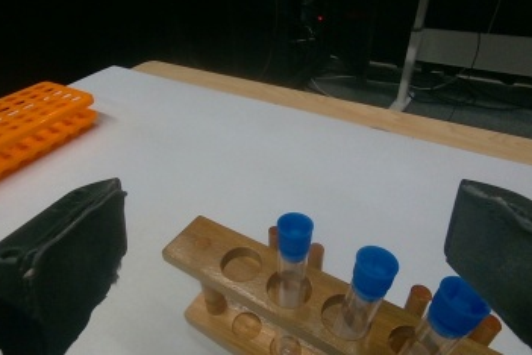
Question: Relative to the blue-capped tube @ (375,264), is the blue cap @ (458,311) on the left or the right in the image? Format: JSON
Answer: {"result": "right"}

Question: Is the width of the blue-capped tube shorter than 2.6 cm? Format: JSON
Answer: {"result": true}

